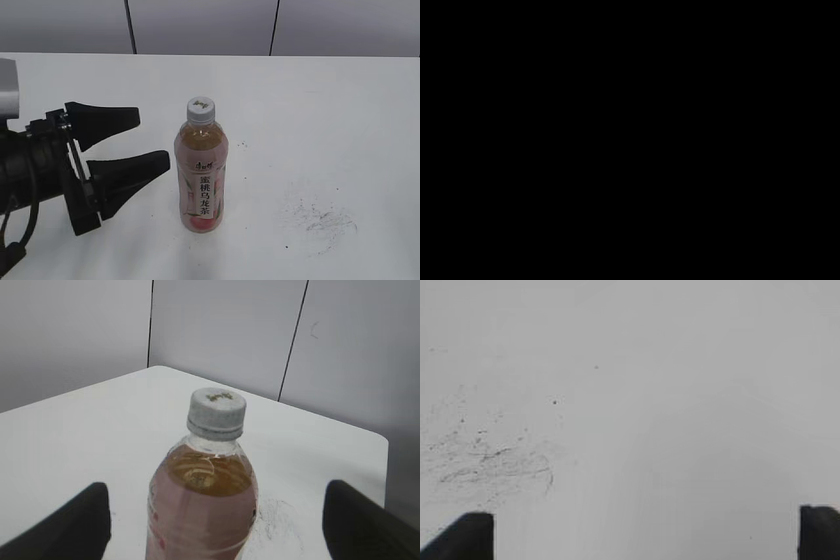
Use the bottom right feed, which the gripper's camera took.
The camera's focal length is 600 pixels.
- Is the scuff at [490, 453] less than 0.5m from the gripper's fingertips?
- Yes.
